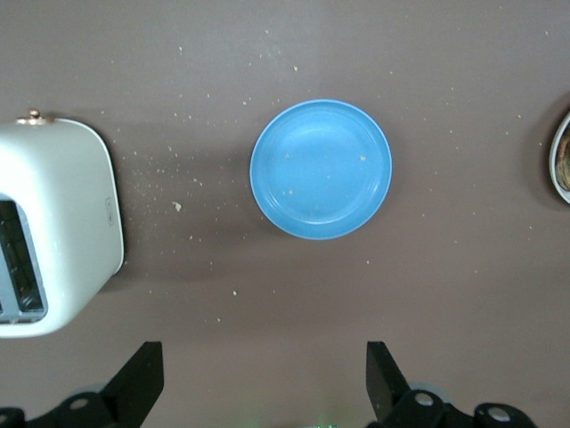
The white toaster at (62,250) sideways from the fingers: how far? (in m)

0.225 metres to the left, more or less.

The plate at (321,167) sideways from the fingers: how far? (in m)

0.058 metres to the right, more or less.

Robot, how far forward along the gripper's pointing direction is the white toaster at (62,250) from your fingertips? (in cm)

19.4 centimetres.

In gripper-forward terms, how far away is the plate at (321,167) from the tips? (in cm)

Roughly 34.3 centimetres.

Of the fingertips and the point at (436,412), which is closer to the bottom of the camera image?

The point at (436,412) is nearer the bottom of the camera image than the fingertips.

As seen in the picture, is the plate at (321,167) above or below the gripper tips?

The plate at (321,167) appears above the gripper tips in the picture.

